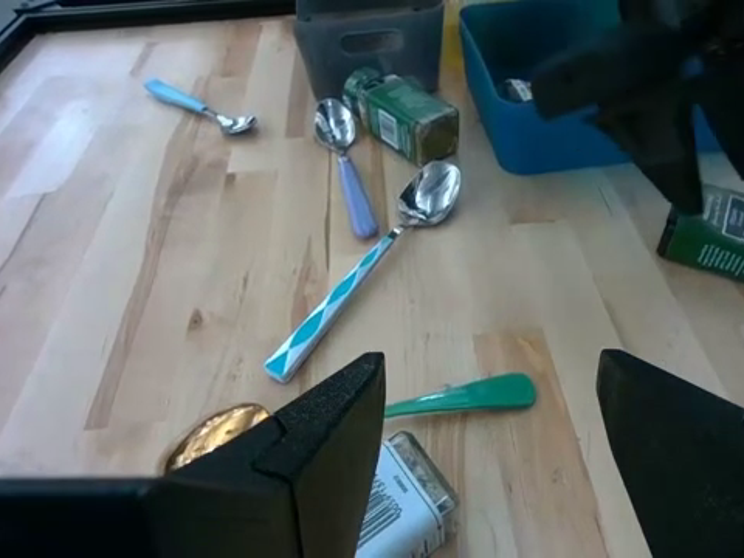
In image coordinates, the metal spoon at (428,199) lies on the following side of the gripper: left.
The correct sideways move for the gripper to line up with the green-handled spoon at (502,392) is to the right.
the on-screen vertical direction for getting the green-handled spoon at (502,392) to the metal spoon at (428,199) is up
